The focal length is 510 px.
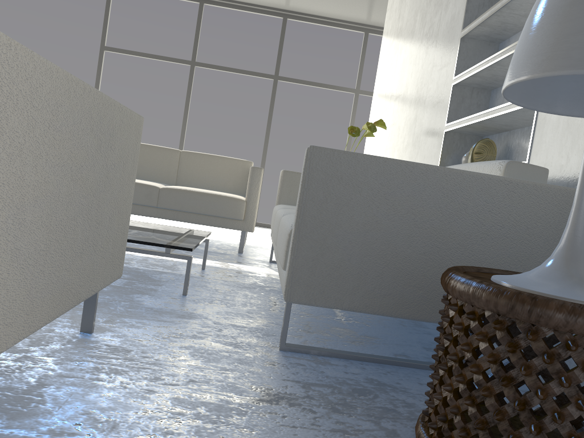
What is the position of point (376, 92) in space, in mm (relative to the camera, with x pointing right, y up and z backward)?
(795, 1199, -4780)

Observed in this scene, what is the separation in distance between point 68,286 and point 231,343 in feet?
1.98

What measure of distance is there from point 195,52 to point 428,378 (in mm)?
5170

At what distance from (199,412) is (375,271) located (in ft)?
2.07

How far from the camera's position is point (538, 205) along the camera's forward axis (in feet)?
4.67

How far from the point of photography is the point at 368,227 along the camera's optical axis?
140 cm

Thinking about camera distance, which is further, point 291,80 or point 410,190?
point 291,80

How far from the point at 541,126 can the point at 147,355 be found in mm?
1491

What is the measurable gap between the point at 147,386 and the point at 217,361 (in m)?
0.24

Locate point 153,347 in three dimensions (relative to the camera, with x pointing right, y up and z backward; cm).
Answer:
(-36, -34, -132)

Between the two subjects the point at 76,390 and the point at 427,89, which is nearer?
the point at 76,390

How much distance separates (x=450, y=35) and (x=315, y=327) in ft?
6.54

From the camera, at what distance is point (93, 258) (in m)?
1.09

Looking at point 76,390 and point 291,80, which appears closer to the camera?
point 76,390

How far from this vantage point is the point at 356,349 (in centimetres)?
158

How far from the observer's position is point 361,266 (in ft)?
4.61

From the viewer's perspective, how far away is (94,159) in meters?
1.00

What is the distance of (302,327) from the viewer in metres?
1.75

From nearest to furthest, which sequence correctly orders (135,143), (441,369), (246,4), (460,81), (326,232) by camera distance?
(441,369) < (135,143) < (326,232) < (460,81) < (246,4)

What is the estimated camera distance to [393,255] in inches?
55.4

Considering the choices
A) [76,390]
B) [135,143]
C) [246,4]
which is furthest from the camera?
[246,4]

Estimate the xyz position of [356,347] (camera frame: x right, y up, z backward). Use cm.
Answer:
(20, -41, -161)

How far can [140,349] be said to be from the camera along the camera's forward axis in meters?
1.29
